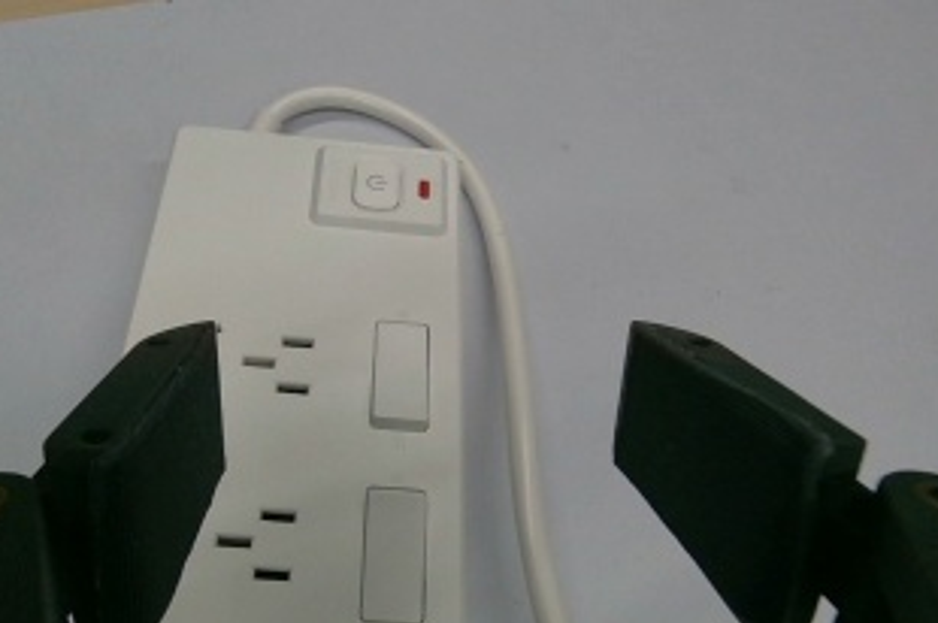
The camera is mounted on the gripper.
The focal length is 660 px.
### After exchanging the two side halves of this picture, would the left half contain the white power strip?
no

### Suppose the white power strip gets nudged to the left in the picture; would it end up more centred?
no

